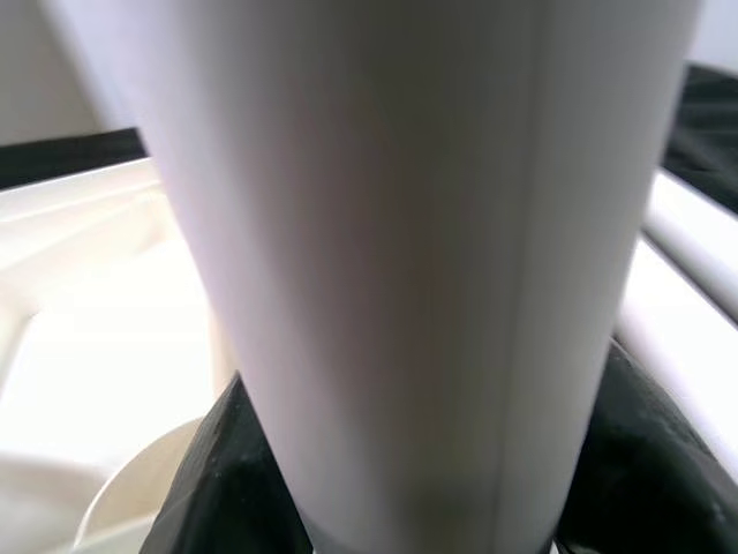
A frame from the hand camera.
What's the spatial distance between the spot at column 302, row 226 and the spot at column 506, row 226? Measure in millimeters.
approximately 20 mm
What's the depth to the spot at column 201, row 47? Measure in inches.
approximately 1.6 in
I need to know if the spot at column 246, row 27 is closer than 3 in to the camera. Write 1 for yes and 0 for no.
1
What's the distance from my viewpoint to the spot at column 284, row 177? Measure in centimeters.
approximately 4.4 cm
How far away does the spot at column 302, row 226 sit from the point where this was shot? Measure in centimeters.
approximately 4.5 cm
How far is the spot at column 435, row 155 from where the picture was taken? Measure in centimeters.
approximately 4.1 cm
